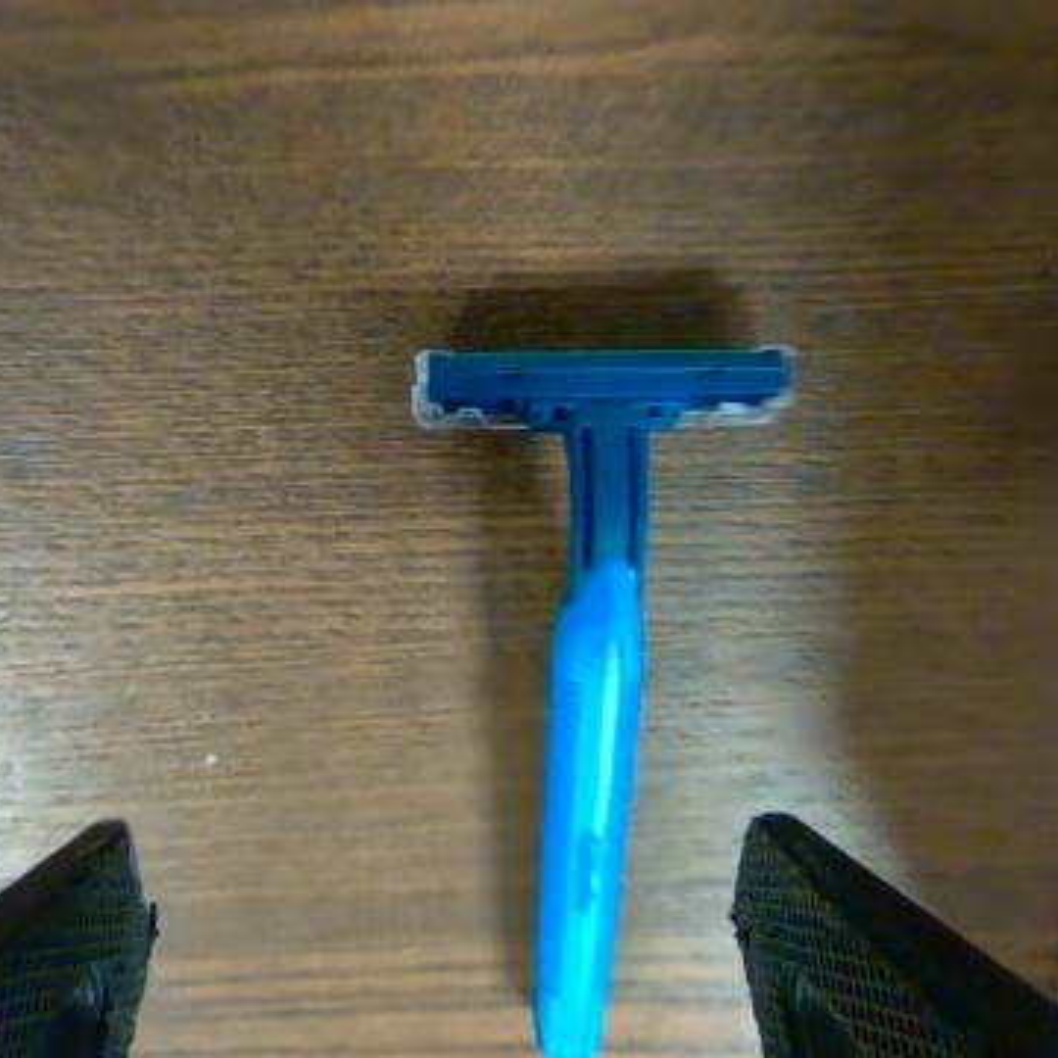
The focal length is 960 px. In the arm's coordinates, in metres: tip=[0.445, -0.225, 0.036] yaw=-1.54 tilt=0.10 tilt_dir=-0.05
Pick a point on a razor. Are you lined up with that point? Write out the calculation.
Razor: pixel (595, 706)
Going straight down, the gripper lands at: (442, 670)
Offset right in the picture ≈ 0.019 m
Offset up in the picture ≈ 0.004 m
Picture right, in the arm's axes = (cos(yaw), sin(yaw)) = (cos(-1.54), sin(-1.54)) = (0.031, -1.000)
Picture up, in the arm's axes = (-sin(yaw), cos(yaw)) = (1.000, 0.031)
Move = offset right × picture right + offset up × picture up = 0.019 × (0.031, -1.000) + 0.004 × (1.000, 0.031) = (0.005, -0.019) m
New position = tip + move = (0.445, -0.225) + (0.005, -0.019) = (0.450, -0.244) m
Distance to move = √(0.005² + (-0.019)²) = 0.01965 m
Lined up (within 0.02 m)? 0.01965 < 0.02, so yes
